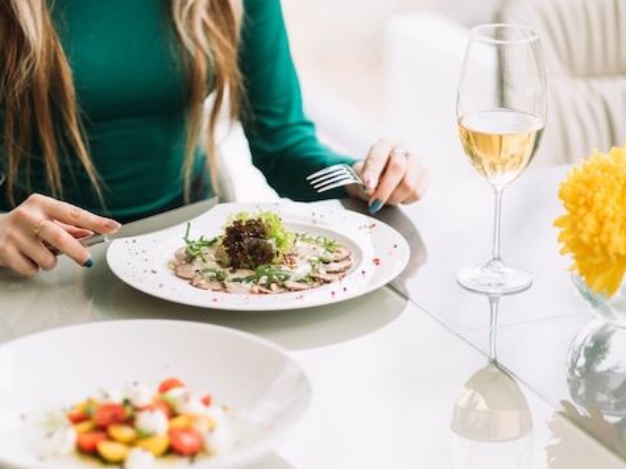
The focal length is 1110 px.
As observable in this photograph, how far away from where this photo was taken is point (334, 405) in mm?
964

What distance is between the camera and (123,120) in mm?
1832

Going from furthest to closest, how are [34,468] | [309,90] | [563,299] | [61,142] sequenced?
[309,90] → [61,142] → [563,299] → [34,468]

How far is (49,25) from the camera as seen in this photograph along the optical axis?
5.42 ft

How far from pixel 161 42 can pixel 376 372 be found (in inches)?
37.0

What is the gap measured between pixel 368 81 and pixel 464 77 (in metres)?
3.59

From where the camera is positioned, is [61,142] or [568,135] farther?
[568,135]

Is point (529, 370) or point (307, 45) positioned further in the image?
point (307, 45)

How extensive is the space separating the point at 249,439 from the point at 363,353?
234mm

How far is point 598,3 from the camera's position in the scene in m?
2.13

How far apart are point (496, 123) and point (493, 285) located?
18 cm

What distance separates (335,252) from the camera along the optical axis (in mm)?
1257

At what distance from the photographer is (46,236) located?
1220 mm

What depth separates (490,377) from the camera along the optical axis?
1.01 metres

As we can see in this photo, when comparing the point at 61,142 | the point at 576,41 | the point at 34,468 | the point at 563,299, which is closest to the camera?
the point at 34,468

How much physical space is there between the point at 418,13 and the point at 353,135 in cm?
61

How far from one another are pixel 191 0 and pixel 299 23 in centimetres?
312

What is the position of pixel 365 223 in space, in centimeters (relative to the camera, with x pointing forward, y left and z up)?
(135, -6, 1)

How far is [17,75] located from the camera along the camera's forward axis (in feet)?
5.38

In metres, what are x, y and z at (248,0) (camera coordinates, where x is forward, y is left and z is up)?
(1.84, 0.11, 0.39)

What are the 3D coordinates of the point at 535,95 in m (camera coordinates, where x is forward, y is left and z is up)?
(1.14, -0.23, 0.14)

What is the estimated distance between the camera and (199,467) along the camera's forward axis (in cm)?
77

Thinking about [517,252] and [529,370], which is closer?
[529,370]
